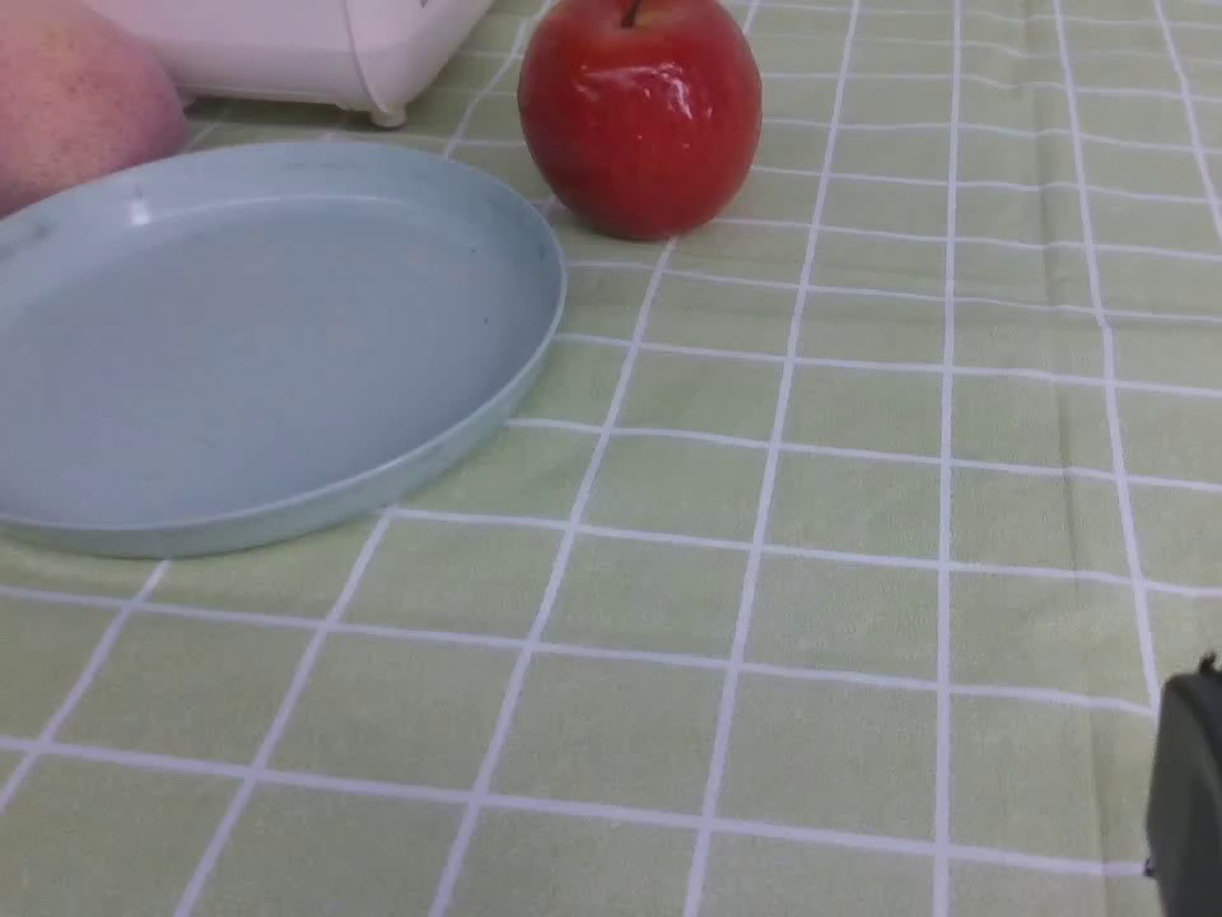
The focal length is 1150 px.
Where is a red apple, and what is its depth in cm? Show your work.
Location: (640, 116)
Opposite edges: (521, 120), (761, 120)
Apparent size = 761 − 521 = 240 px
True size ≈ 7.7 cm
Distance from the camera = focal length × true size / apparent size = 1150 × 7.7 / 240 = 36.9 cm
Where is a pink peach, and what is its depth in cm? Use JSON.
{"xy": [49, 96], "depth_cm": 35.6}
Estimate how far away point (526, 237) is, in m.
0.369
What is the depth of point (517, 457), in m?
0.315
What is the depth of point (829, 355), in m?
0.350
